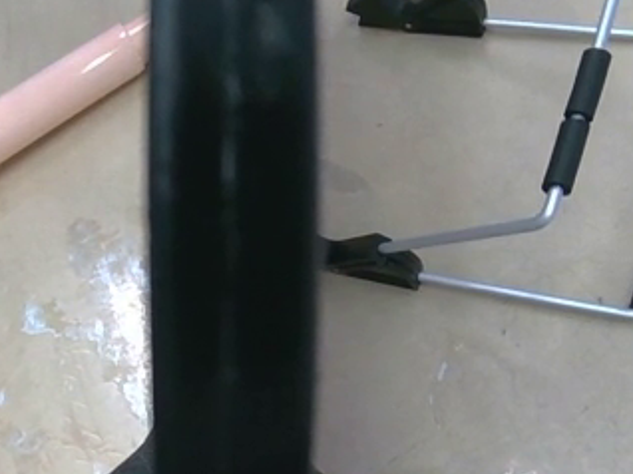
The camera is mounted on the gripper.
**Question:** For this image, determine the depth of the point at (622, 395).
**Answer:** The camera depth at the point at (622, 395) is 344 mm.

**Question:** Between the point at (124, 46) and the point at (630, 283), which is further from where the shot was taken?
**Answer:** As for the point at (630, 283) and the point at (124, 46), the farther away is the point at (124, 46).

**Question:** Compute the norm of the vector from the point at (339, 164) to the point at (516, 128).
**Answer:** A string stretched from the point at (339, 164) to the point at (516, 128) would measure 90 mm.

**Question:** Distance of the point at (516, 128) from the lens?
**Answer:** The camera sees the point at (516, 128) at a depth of 412 mm.

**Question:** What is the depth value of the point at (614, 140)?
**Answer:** The point at (614, 140) lies at roughly 397 mm from the camera.

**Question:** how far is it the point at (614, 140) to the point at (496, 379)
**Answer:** The point at (496, 379) lies at a distance from the point at (614, 140) of about 132 mm.

